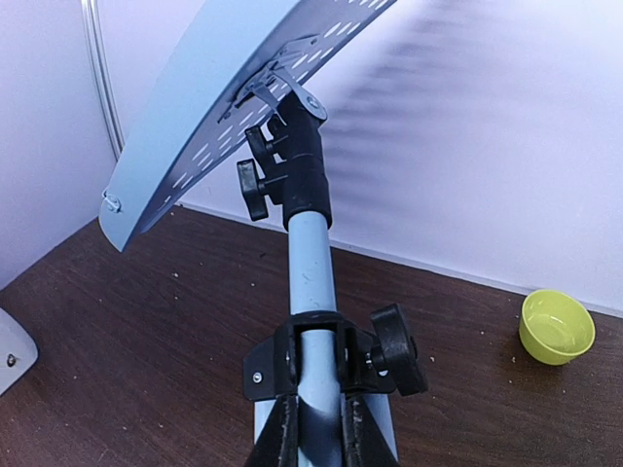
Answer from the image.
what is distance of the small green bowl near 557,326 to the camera 364mm
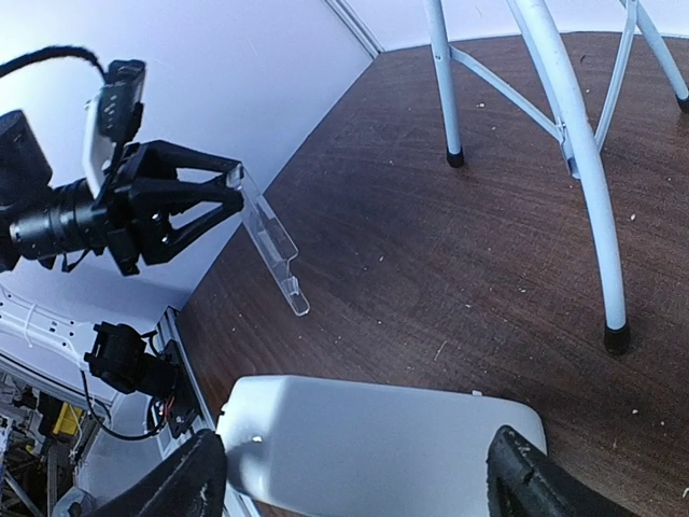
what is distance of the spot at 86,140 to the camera 191mm
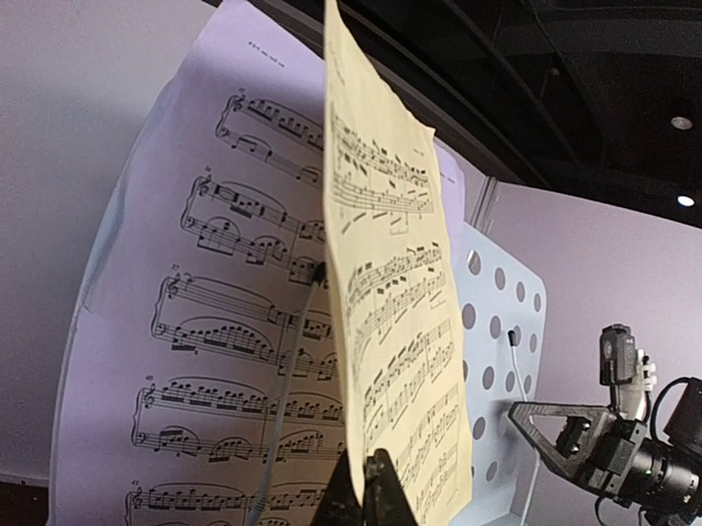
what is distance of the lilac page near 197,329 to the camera 152mm
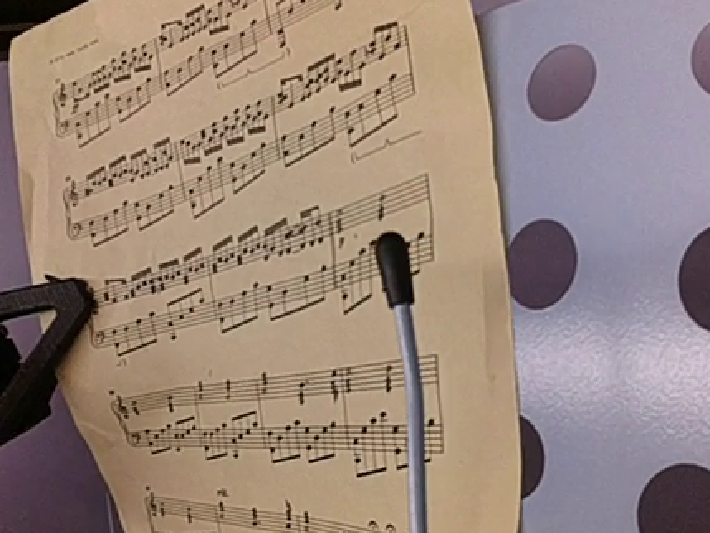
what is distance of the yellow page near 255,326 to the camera 181mm
